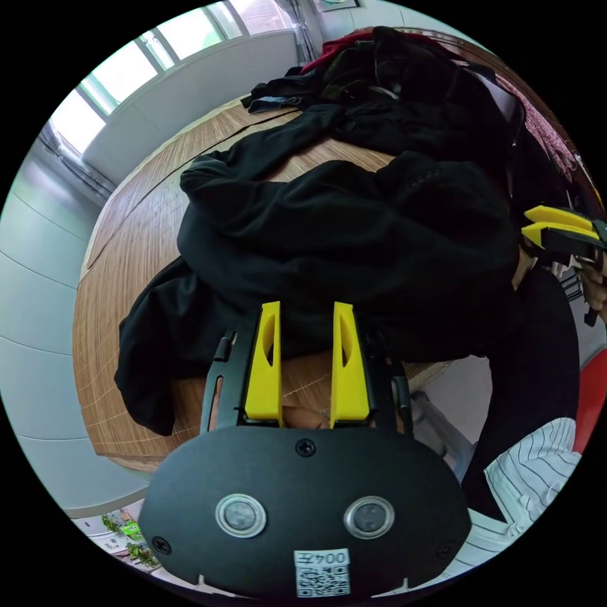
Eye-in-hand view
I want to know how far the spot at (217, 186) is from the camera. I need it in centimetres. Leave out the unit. 21.9
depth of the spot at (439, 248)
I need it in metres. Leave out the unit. 0.137
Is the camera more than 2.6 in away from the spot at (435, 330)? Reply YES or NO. YES
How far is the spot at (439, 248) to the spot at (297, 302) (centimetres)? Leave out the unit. 16.2
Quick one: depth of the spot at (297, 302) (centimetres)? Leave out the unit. 20.6
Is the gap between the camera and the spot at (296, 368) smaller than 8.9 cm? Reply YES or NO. NO
